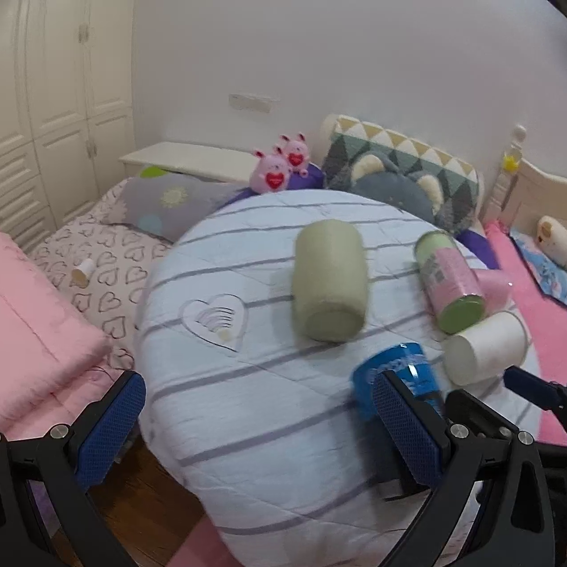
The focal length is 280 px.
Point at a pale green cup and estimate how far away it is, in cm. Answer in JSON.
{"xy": [328, 279], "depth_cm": 22.3}
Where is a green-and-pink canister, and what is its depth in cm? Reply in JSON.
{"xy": [449, 283], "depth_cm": 25.3}
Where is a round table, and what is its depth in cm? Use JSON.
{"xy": [263, 424], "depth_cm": 18.8}
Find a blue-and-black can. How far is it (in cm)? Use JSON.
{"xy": [414, 370], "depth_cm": 16.2}
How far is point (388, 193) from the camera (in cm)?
83.6
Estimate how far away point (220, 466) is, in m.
0.165
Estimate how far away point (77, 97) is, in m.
1.069
